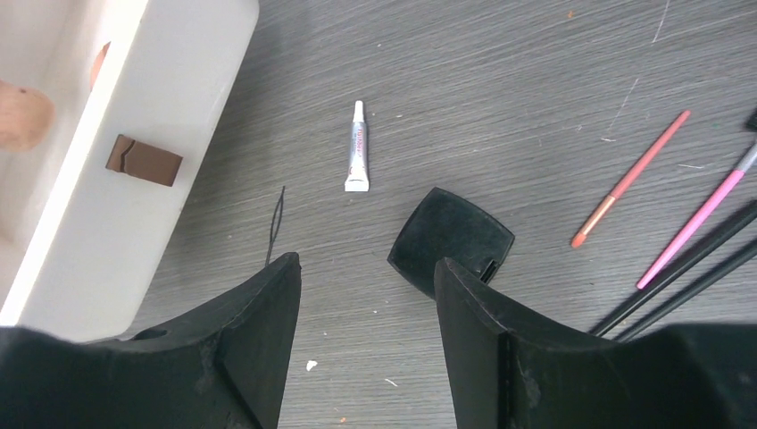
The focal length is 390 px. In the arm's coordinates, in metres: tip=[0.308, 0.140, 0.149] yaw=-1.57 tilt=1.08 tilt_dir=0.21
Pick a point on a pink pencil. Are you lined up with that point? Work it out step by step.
Pink pencil: at (705, 210)
Spot straight below the gripper: (438, 275)
Gap right in the image ≈ 0.158 m
Gap up in the image ≈ 0.035 m
Image right, in the arm's axes = (cos(yaw), sin(yaw)) = (cos(-1.57), sin(-1.57)) = (0.001, -1.000)
Image up, in the arm's axes = (-sin(yaw), cos(yaw)) = (1.000, 0.001)
Move = gap right · image right + gap up · image up = 0.158 · (0.001, -1.000) + 0.035 · (1.000, 0.001) = (0.035, -0.158) m
Target = tip + move = (0.308, 0.140) + (0.035, -0.158) = (0.343, -0.018) m
Distance to move = √(0.035² + (-0.158)²) = 0.162 m
Lined up (within 0.02 m)? 0.162 ≥ 0.02, so no
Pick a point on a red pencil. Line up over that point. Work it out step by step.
Red pencil: at (642, 163)
Spot straight below the gripper: (438, 275)
Gap right in the image ≈ 0.129 m
Gap up in the image ≈ 0.066 m
Image right, in the arm's axes = (cos(yaw), sin(yaw)) = (cos(-1.57), sin(-1.57)) = (0.001, -1.000)
Image up, in the arm's axes = (-sin(yaw), cos(yaw)) = (1.000, 0.001)
Move = gap right · image right + gap up · image up = 0.129 · (0.001, -1.000) + 0.066 · (1.000, 0.001) = (0.066, -0.129) m
Target = tip + move = (0.308, 0.140) + (0.066, -0.129) = (0.374, 0.011) m
Distance to move = √(0.066² + (-0.129)²) = 0.145 m
Lined up already (within 0.02 m)? 0.145 ≥ 0.02, so no
